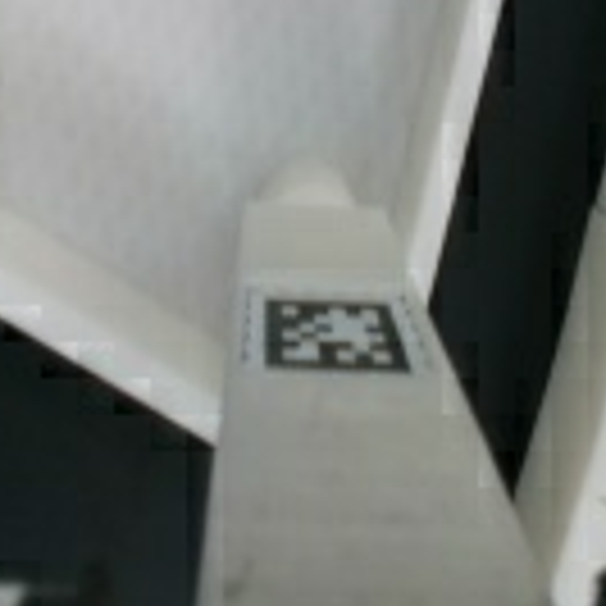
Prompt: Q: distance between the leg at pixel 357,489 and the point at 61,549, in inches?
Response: I'd say 6.0 in.

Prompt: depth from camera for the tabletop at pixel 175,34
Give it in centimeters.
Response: Looks like 18.4 cm.

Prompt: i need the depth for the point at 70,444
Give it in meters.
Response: Around 0.199 m.

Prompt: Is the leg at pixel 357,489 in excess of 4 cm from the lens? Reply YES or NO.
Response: YES

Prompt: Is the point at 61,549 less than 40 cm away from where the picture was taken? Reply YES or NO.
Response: YES

